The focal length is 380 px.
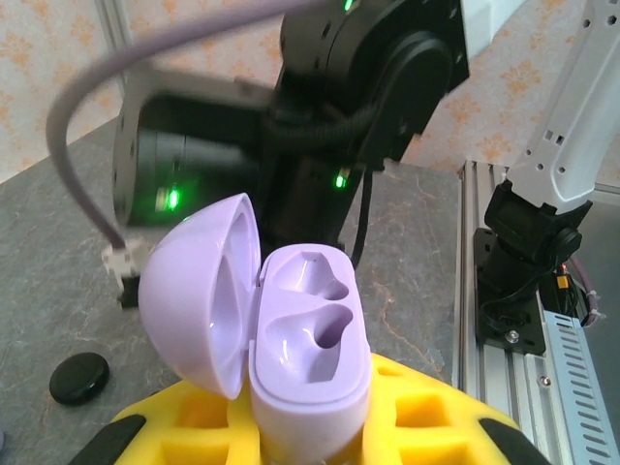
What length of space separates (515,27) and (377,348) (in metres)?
0.522

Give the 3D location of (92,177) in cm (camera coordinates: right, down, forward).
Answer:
(-35.1, -9.2, 62.5)

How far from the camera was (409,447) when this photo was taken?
55 millimetres

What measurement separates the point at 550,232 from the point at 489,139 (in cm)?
36.4

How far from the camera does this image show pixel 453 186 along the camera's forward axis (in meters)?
0.649

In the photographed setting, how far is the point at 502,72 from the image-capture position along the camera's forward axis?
2.006 ft

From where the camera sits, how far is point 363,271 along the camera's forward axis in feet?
1.604

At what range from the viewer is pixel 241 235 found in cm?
8.2

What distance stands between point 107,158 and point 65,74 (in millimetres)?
188

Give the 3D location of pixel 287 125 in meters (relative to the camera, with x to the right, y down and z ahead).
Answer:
(-0.008, -0.046, 0.164)

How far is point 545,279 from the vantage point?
1.588ft

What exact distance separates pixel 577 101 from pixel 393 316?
27.0 cm

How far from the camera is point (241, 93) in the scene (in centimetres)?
16.3

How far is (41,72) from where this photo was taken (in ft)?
2.145

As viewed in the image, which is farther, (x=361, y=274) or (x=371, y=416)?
(x=361, y=274)

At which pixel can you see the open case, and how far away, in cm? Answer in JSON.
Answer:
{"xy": [310, 358], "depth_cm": 6.7}

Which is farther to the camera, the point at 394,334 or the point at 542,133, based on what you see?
the point at 394,334
